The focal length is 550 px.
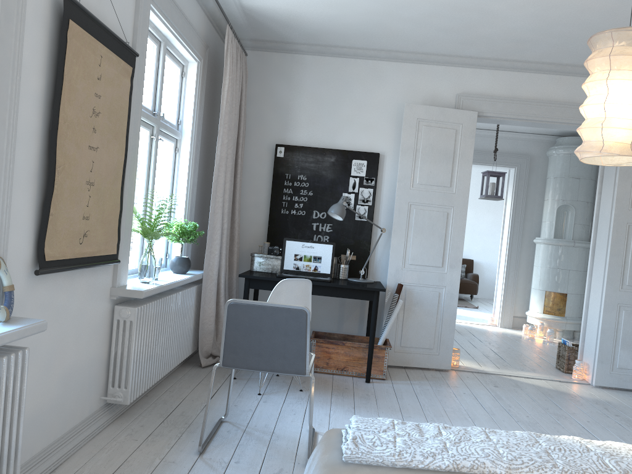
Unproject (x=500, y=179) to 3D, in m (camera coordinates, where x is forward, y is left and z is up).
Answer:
(6.29, -2.12, 0.77)

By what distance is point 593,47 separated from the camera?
93.9 inches

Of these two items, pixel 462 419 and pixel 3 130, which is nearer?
pixel 3 130

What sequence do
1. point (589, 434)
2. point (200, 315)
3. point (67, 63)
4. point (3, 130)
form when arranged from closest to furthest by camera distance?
point (3, 130) → point (67, 63) → point (589, 434) → point (200, 315)

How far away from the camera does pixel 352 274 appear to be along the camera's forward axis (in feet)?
16.3

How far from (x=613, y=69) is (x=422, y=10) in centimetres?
199

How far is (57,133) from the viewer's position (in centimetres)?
222

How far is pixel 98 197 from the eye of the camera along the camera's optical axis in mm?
2643

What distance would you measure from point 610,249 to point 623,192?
0.51 m

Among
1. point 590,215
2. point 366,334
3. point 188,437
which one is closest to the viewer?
point 188,437

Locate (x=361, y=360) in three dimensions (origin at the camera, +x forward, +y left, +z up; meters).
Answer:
(4.46, -0.37, -0.92)

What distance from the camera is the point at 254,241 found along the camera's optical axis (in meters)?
5.08

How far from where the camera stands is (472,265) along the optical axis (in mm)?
11674

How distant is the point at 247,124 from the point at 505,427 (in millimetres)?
3316

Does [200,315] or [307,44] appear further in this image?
[307,44]

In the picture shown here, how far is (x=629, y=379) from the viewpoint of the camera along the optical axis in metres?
4.86

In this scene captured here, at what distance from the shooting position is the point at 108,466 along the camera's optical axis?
251 cm

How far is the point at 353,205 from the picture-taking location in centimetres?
497

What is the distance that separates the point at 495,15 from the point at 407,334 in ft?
8.75

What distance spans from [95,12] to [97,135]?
556 mm

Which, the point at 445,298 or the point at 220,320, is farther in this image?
the point at 445,298

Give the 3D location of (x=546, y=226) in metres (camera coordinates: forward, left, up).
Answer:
(7.56, -3.18, 0.29)

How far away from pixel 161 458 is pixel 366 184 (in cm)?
305
